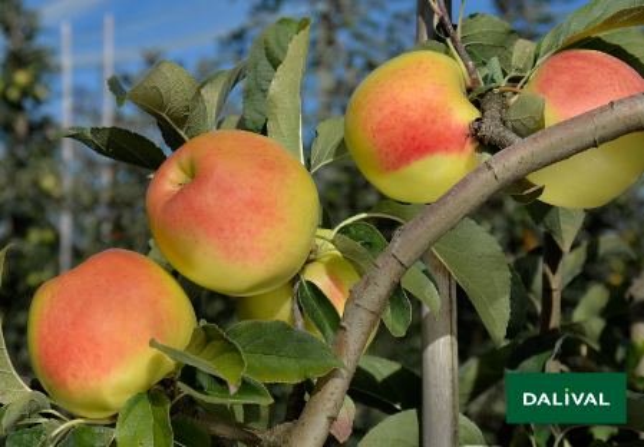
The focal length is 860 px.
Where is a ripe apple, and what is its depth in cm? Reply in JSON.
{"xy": [234, 212], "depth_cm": 37.0}
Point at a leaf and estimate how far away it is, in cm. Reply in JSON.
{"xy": [289, 96], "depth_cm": 42.2}
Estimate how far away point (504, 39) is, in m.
0.453
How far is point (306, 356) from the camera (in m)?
0.349
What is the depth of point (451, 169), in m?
0.392
